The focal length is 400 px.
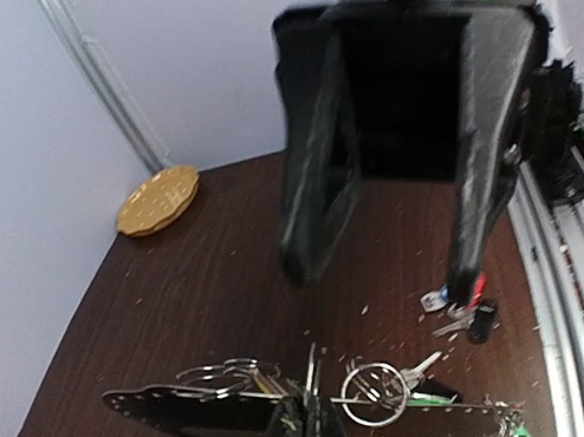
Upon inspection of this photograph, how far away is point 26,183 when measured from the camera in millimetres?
584

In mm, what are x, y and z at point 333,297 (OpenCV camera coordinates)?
(48, 91, 453)

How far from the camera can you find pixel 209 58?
0.693m

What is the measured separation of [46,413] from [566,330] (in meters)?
0.683

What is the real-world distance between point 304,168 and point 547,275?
1.245ft

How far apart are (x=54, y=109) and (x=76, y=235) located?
0.248m

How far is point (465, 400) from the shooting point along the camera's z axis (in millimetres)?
306

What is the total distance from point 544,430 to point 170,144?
33.35 inches

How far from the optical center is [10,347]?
0.500 meters

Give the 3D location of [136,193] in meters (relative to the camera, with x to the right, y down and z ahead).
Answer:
(-0.337, -0.054, 0.818)

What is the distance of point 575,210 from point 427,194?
19.8 cm

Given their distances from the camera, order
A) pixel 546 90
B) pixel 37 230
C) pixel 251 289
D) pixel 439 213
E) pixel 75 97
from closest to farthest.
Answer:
pixel 546 90 < pixel 439 213 < pixel 251 289 < pixel 37 230 < pixel 75 97

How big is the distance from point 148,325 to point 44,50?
1.853ft

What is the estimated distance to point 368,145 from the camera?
5.77 inches

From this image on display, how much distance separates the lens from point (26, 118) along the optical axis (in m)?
0.592

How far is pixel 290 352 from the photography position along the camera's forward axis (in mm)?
421

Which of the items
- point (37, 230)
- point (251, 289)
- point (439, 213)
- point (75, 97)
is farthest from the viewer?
point (75, 97)

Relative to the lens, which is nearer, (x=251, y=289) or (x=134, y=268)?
(x=251, y=289)

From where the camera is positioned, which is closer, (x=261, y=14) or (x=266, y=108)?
(x=261, y=14)

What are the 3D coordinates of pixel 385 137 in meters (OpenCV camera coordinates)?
(0.035, -0.030, 0.143)

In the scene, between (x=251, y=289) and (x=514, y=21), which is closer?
(x=514, y=21)

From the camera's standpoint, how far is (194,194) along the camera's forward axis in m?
0.733

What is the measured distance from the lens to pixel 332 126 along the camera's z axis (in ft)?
0.341
